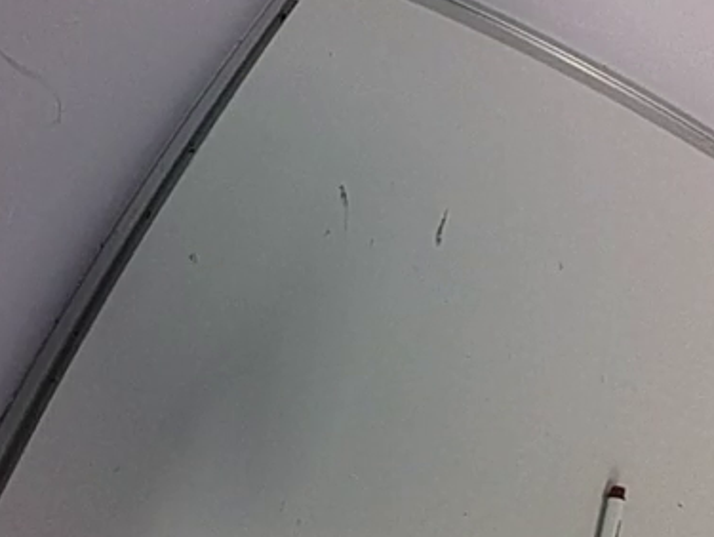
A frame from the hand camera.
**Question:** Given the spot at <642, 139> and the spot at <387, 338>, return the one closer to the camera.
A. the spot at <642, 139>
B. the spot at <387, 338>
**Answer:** B

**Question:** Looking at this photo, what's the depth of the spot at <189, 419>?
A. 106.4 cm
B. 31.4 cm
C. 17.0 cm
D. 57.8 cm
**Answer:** B

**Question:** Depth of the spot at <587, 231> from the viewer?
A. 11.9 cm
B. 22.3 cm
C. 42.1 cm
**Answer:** C

